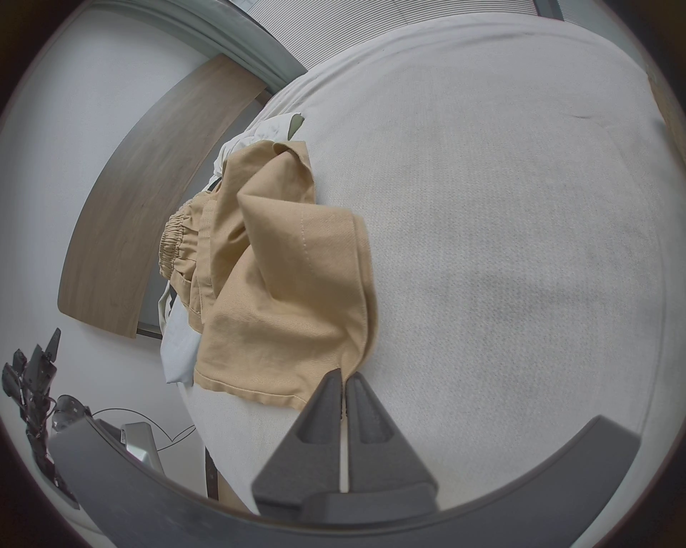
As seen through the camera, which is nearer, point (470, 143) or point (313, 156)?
point (470, 143)

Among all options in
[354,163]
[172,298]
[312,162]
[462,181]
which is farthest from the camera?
[172,298]

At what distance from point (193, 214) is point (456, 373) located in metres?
0.328

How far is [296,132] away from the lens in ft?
0.947

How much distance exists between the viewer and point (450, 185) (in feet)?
0.335

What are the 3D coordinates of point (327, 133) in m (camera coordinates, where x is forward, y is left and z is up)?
(0.216, 0.021, 0.194)

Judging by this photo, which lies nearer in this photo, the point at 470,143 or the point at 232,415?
the point at 470,143

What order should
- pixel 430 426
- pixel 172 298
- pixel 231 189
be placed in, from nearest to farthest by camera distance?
pixel 430 426 → pixel 231 189 → pixel 172 298

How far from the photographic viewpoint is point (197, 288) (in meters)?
0.176

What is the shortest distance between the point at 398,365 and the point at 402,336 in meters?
0.016

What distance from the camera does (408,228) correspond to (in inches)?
4.40

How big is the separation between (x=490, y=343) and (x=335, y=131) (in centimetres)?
27.1

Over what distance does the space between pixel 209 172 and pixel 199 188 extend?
100mm

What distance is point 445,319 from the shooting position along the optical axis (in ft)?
0.275

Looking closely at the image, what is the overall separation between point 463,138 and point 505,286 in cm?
11.3

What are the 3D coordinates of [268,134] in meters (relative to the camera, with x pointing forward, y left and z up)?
(0.306, 0.150, 0.286)

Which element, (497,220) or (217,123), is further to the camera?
(217,123)

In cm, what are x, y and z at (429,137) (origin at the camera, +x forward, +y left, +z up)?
(12.1, -7.1, 11.2)

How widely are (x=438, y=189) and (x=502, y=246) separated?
0.054 metres

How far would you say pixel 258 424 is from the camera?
0.427 ft

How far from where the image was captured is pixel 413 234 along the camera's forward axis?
109mm

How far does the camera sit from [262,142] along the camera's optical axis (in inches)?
5.65

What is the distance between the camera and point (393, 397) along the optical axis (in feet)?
0.279
